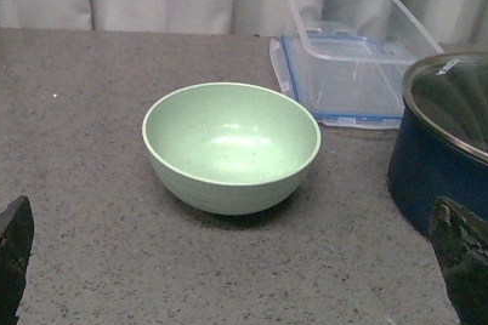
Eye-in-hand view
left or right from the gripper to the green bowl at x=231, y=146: Right.
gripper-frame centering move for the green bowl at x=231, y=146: Right: 34 millimetres, down: 179 millimetres.
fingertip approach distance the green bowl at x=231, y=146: 274 millimetres.
